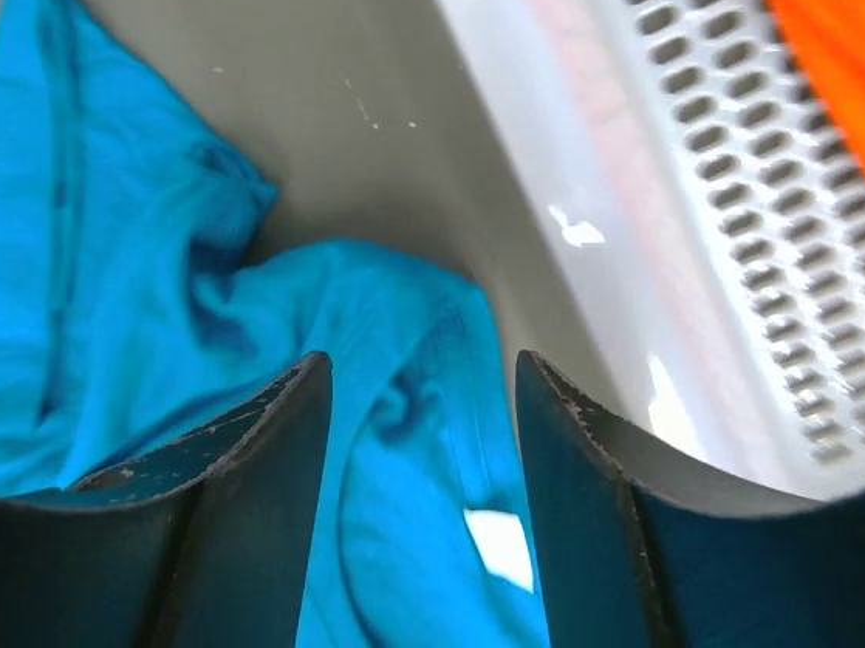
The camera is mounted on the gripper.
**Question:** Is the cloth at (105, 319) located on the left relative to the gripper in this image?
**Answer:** yep

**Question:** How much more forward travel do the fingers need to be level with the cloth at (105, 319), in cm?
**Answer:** 4.7 centimeters forward.

